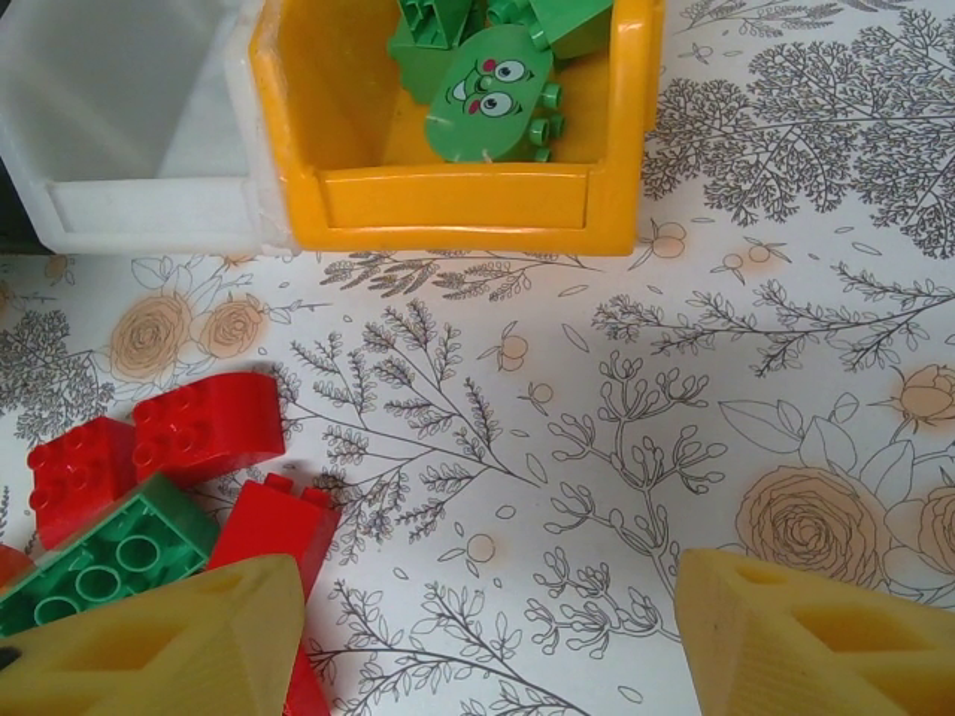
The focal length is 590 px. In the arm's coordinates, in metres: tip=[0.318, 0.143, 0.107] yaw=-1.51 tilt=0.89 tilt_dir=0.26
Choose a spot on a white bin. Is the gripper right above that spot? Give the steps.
White bin: pixel (135, 134)
Where the gripper would land: (561, 597)
Gap right in the picture ≈ -0.180 m
Gap up in the picture ≈ 0.203 m
Picture right, in the arm's axes = (cos(yaw), sin(yaw)) = (cos(-1.51), sin(-1.51)) = (0.061, -0.998)
Picture up, in the arm's axes = (-sin(yaw), cos(yaw)) = (0.998, 0.061)
Move = gap right · picture right + gap up · picture up = -0.180 · (0.061, -0.998) + 0.203 · (0.998, 0.061) = (0.192, 0.192) m
Goal = tip + move = (0.318, 0.143) + (0.192, 0.192) = (0.510, 0.335) m
Distance to move = √(0.192² + 0.192²) = 0.272 m
Lined up (within 0.02 m)? 0.272 ≥ 0.02, so no
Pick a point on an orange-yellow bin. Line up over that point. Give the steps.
Orange-yellow bin: pixel (463, 209)
Where the gripper would land: (561, 597)
Gap right in the picture ≈ -0.017 m
Gap up in the picture ≈ 0.115 m
Picture right, in the arm's axes = (cos(yaw), sin(yaw)) = (cos(-1.51), sin(-1.51)) = (0.061, -0.998)
Picture up, in the arm's axes = (-sin(yaw), cos(yaw)) = (0.998, 0.061)
Move = gap right · picture right + gap up · picture up = -0.017 · (0.061, -0.998) + 0.115 · (0.998, 0.061) = (0.114, 0.024) m
Goal = tip + move = (0.318, 0.143) + (0.114, 0.024) = (0.432, 0.167) m
Distance to move = √(0.114² + 0.024²) = 0.116 m
Already lined up (within 0.02 m)? 0.116 ≥ 0.02, so no
